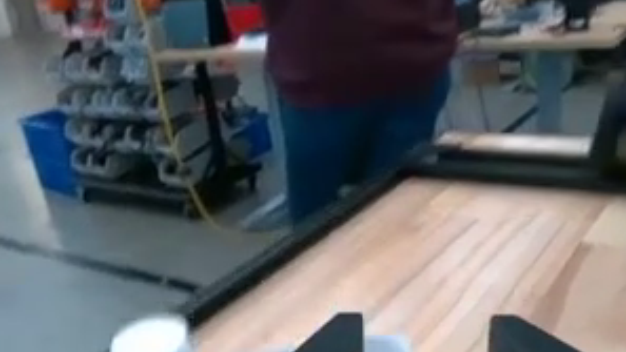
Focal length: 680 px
[request] closest to cam between the surface at (x=11, y=281) and the surface at (x=605, y=7)? Reply in plain English.
[reply] The surface at (x=605, y=7) sits closer.
[request] closest to cam between the surface at (x=342, y=226) and the surface at (x=180, y=277)? Reply in plain English.
[reply] The surface at (x=342, y=226) sits closer.
[request] closest to cam between the surface at (x=66, y=36) and the surface at (x=403, y=268)? Reply in plain English.
[reply] The surface at (x=403, y=268) sits closer.
[request] Say the depth of the surface at (x=422, y=245). Roughly is fine. Reply in plain English.
[reply] I'd say 0.7 m.
[request] Let me check the distance from the surface at (x=422, y=245) to the surface at (x=605, y=7). Roughly is fine. Reply in plain English.
[reply] Around 1.8 m, point to point.
